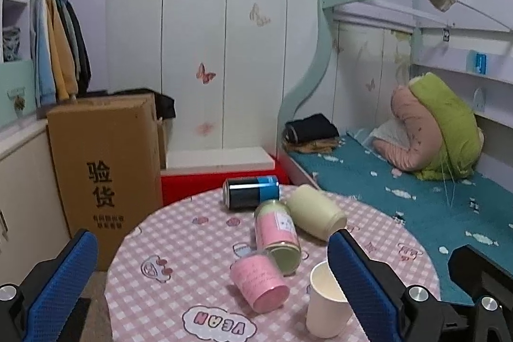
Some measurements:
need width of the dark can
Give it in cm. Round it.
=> 6
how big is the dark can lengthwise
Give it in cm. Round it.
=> 11
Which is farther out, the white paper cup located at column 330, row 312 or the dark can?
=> dark can
